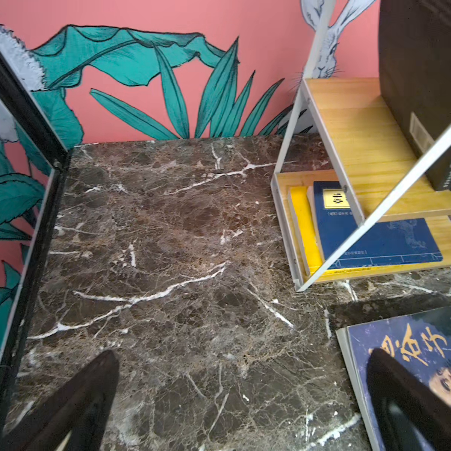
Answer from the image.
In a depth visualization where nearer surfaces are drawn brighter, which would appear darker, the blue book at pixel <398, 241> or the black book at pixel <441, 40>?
the blue book

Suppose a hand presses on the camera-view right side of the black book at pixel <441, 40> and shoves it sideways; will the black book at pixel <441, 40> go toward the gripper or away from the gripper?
toward the gripper

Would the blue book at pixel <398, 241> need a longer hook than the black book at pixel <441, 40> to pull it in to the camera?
yes

